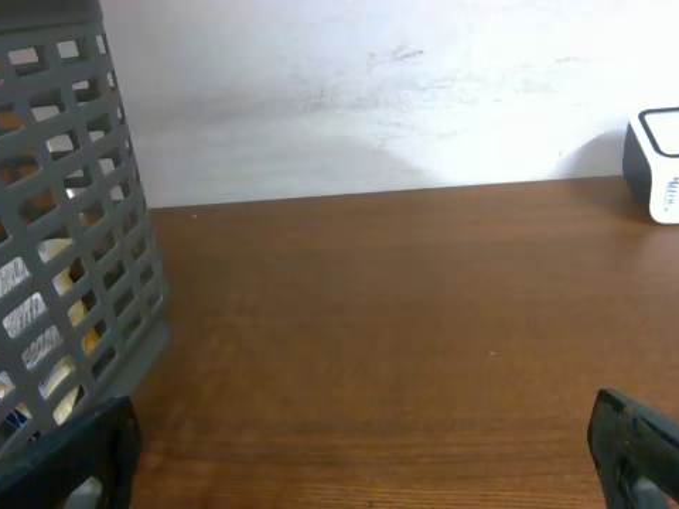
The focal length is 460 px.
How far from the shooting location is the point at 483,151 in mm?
583

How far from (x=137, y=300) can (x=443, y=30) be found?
431 millimetres

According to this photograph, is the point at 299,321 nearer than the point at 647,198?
Yes

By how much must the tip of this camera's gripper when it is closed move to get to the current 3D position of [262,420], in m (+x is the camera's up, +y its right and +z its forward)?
(-0.080, -0.058, 0.224)

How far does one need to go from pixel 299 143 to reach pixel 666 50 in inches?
17.58

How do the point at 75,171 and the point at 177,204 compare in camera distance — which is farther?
the point at 177,204

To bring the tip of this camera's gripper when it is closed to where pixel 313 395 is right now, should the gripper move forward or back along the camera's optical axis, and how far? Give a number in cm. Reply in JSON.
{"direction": "forward", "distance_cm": 23.5}

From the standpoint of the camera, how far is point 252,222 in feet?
2.00

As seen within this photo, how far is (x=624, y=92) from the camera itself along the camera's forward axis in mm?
514

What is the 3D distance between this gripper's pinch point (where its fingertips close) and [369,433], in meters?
0.22

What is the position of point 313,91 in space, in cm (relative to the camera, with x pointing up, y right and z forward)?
(20.6, -3.3, 58.3)

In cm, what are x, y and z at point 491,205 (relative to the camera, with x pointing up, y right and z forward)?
(5.9, 18.4, 54.5)

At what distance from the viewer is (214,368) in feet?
1.23

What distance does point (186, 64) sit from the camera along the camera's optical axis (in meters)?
0.59

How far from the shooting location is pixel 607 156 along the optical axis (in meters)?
0.55

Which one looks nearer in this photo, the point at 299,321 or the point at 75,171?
the point at 75,171

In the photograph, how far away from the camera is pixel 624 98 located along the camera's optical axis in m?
0.52

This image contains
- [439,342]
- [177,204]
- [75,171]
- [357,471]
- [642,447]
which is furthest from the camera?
[177,204]

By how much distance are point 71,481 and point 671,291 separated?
426 mm

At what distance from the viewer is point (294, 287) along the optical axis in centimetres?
45.7

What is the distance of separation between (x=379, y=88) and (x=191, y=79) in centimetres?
24.5

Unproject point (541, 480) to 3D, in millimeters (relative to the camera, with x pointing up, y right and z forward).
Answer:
(-126, 112, 248)

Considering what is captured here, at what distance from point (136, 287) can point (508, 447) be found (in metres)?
0.29

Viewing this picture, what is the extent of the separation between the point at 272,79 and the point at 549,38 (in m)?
0.33

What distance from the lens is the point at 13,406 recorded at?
248 millimetres

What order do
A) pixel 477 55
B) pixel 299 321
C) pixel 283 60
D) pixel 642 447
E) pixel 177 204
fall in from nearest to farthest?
1. pixel 642 447
2. pixel 299 321
3. pixel 477 55
4. pixel 283 60
5. pixel 177 204

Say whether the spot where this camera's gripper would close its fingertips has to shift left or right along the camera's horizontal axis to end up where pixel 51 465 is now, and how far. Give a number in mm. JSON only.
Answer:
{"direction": "left", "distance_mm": 50}
